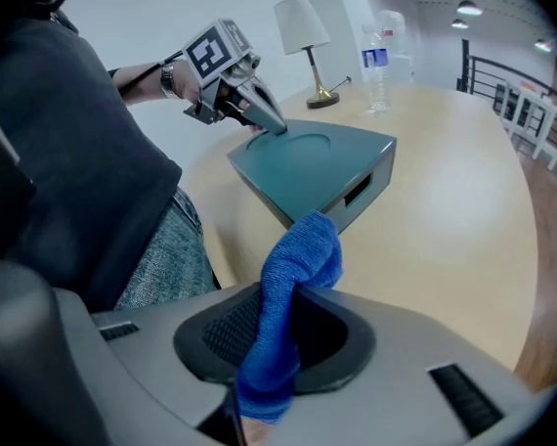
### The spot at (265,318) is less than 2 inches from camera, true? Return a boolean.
False

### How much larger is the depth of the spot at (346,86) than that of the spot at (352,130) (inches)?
13.6 inches

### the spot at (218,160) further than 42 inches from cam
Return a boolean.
False

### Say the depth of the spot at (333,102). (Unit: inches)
15.8 inches

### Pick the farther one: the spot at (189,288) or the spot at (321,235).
The spot at (189,288)

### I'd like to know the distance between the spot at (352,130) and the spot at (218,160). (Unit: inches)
17.6 inches

